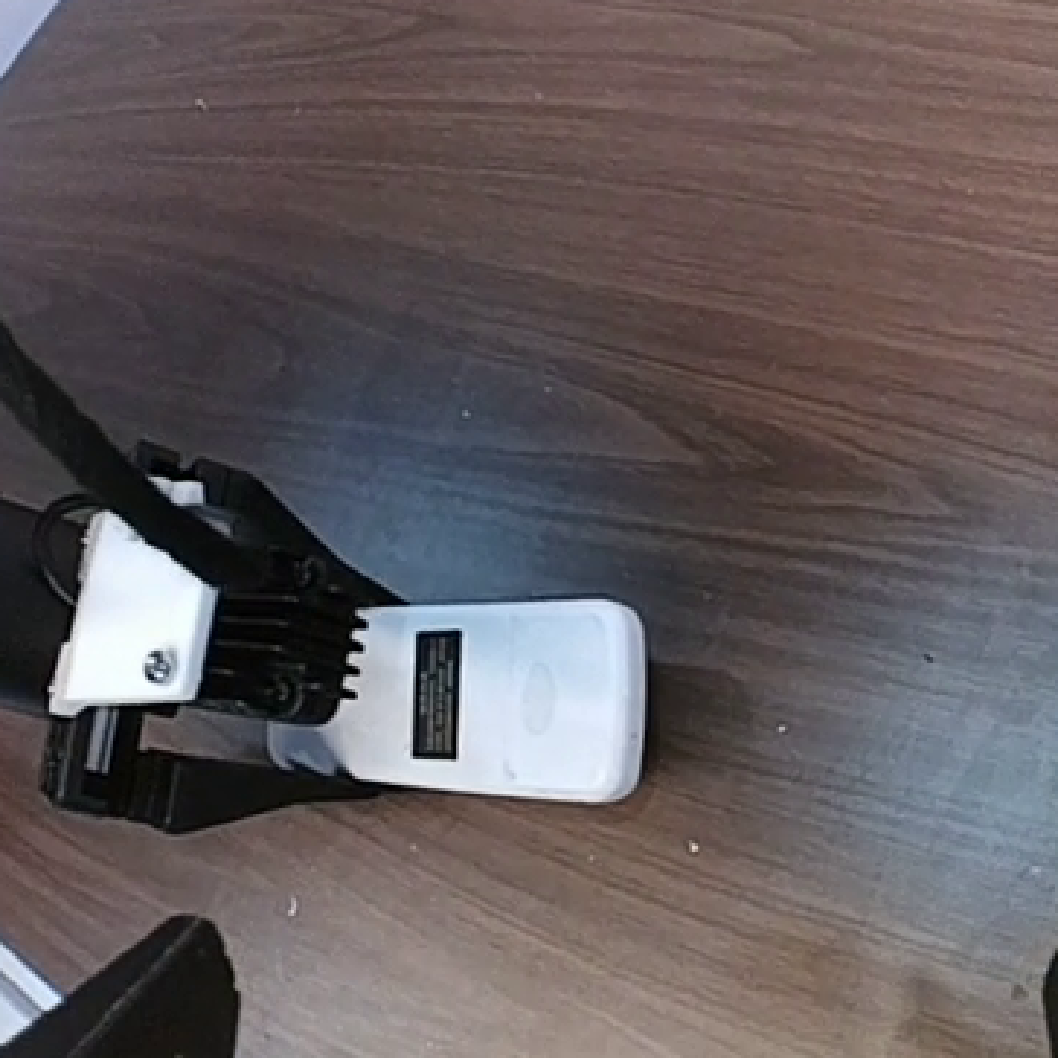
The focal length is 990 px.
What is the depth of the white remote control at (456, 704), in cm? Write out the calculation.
True size ≈ 5.3 cm
Edge pixels: (456, 606), (456, 789)
Size in the image = 789 - 606 = 183 px
Distance from the camera = focal length × true size / size in the image = 990 × 5.3 / 183 = 28.7 cm
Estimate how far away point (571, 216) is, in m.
0.373
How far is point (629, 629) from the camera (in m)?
0.260
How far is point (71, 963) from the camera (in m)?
0.302
